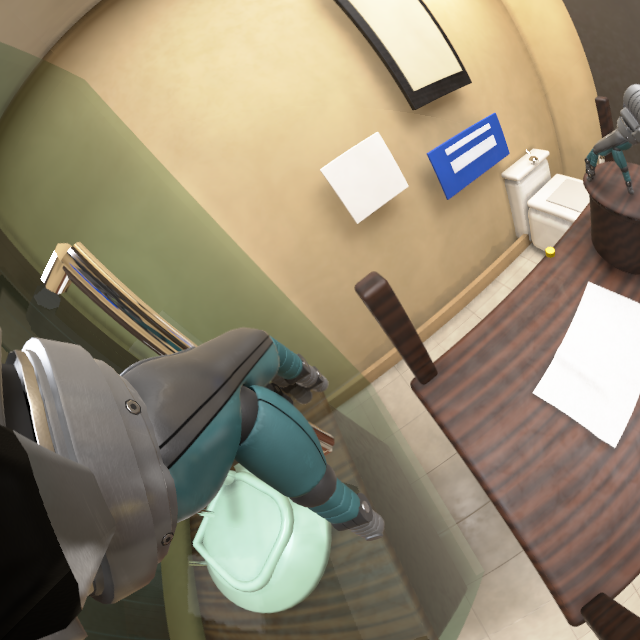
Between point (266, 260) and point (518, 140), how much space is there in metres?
1.792

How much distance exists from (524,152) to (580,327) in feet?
5.362

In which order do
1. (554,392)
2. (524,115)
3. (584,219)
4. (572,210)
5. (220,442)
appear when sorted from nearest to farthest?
(220,442) < (554,392) < (584,219) < (572,210) < (524,115)

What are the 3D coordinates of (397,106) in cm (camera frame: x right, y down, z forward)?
(36.1, -99.3, 96.0)

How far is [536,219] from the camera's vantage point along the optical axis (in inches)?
48.92

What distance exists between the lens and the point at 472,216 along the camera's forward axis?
138.0cm

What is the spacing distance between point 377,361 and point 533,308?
1147 mm

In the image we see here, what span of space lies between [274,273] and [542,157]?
1872mm

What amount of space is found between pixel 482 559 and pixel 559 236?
1738mm

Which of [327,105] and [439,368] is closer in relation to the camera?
[439,368]

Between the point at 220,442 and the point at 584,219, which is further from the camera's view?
the point at 584,219

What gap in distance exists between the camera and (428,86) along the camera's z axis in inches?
32.28

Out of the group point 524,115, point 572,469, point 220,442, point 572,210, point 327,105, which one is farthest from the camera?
point 524,115

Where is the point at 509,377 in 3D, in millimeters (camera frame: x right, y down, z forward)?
(398, 121, 468)

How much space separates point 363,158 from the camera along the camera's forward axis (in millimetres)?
945

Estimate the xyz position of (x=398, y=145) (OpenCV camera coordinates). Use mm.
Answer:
(371, -824, 1068)

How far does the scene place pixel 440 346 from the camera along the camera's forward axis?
1521 mm

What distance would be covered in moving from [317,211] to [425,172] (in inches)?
23.92

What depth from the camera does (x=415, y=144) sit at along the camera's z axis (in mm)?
1081

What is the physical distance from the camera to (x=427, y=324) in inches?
61.33

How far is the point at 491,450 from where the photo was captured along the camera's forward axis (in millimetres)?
404

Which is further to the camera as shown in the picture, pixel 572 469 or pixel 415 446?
pixel 415 446

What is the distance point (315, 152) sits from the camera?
100.4 cm
